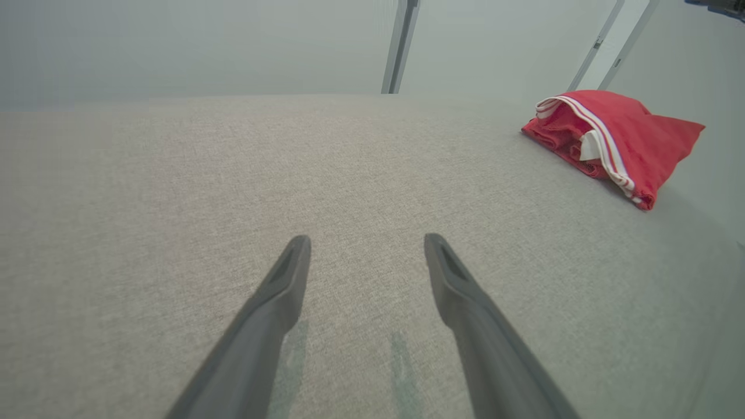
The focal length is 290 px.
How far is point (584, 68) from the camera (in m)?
1.152
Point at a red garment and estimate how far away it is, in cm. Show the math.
Pixel: (612, 140)
Endpoints: (557, 95), (674, 168)
Apparent span = √((674 - 557)² + (168 - 95)²) = 138 px
Real span ≈ 15.4 cm
Depth = focal length · real span / apparent span = 290 · 15.4 / 138 = 32.4 cm
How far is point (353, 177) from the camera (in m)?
0.225
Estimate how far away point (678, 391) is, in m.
0.160
